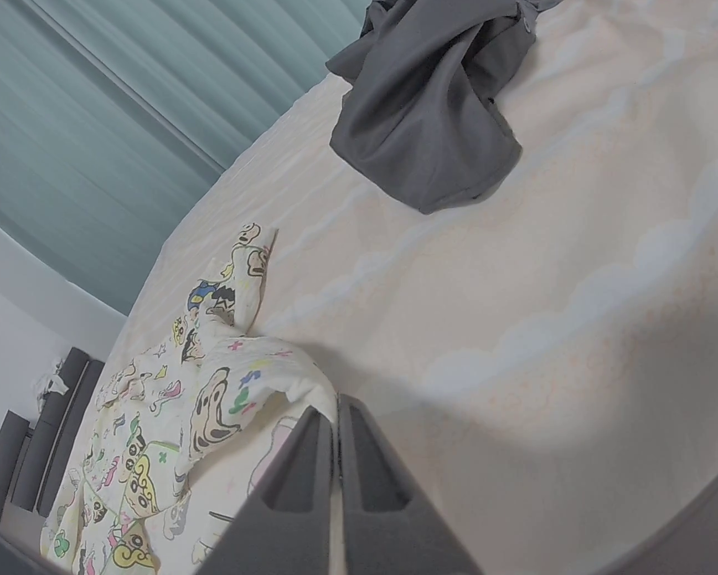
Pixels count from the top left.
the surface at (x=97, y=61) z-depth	74.2 cm
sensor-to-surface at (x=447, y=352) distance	10.5 cm
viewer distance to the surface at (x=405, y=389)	10.8 cm
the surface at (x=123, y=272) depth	168.7 cm
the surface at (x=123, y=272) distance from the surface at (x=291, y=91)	175.0 cm
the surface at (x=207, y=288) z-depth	30.1 cm
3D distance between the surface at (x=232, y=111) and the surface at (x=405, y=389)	145.8 cm
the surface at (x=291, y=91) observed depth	110.4 cm
